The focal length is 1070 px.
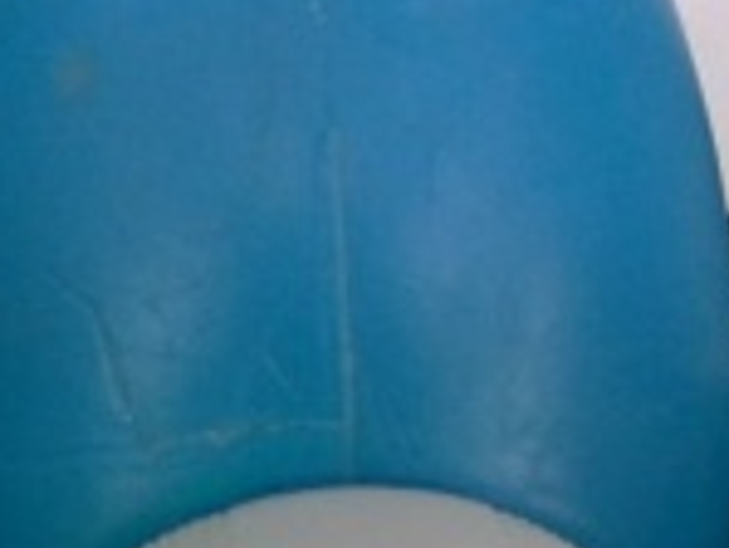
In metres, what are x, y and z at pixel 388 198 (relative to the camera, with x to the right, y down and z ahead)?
(0.001, -0.005, 0.071)

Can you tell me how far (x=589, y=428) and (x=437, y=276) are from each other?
14mm

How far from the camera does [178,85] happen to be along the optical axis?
0.070m

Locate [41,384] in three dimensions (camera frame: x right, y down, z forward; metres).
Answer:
(-0.021, 0.007, 0.067)

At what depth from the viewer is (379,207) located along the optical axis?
7.1 cm

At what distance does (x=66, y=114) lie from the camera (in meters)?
0.070

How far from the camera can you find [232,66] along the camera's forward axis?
0.233ft

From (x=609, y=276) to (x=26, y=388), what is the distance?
0.040m

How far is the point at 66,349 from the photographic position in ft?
0.220

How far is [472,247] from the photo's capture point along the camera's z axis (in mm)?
72

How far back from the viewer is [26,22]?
0.234 ft

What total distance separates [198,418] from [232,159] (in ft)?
0.056

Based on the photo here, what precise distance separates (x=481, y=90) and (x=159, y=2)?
23 mm

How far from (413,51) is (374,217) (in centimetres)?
1.2

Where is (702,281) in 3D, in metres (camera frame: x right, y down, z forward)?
(0.023, 0.000, 0.082)

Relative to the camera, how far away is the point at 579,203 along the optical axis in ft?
0.251

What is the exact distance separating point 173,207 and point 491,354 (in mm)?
23

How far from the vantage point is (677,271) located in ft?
0.264
